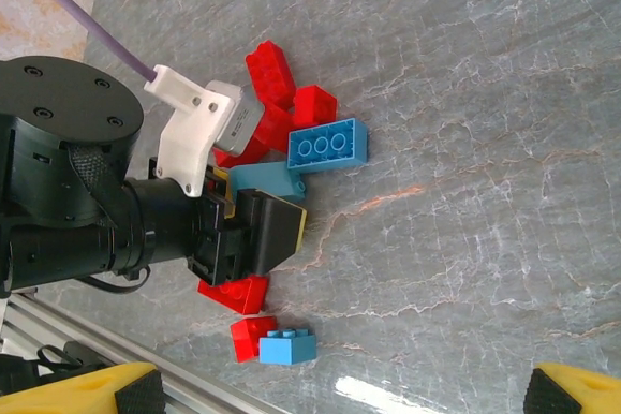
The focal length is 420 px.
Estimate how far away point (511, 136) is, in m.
0.275
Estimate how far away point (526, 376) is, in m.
0.252
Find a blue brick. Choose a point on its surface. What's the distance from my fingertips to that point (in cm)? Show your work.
Where the fingertips would meet: at (344, 381), depth ≈ 9.3 cm
Blue brick: at (334, 146), depth ≈ 32.6 cm
Ahead = object depth - fingertip depth = 32.6 - 9.3 = 23.3 cm
Right of the fingertips ≈ -0.7 cm
Down from the fingertips ≈ -9.5 cm
Straight-line distance = √(ahead² + right² + down²) = √(23.3² + (-0.7)² + (-9.5)²) = 25.2 cm
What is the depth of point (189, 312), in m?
0.422
